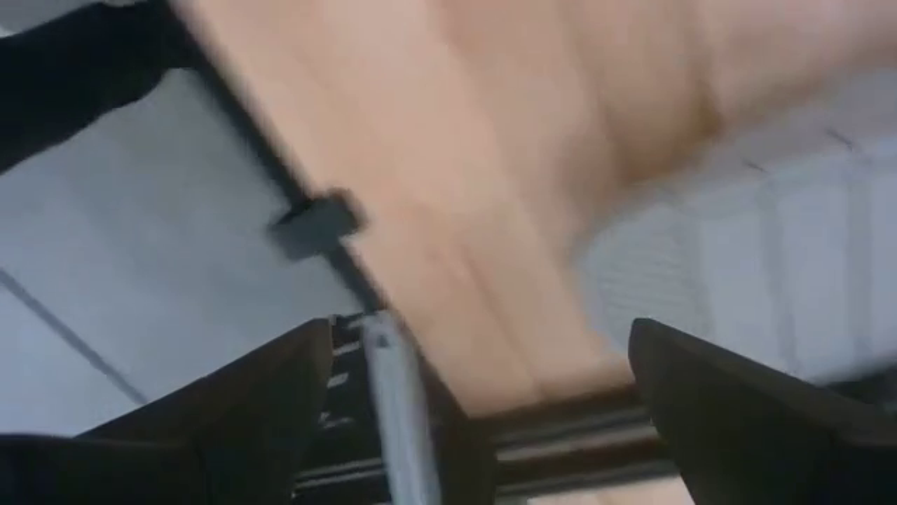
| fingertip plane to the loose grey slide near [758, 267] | 4.8cm |
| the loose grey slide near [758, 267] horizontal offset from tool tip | right 9.7cm |
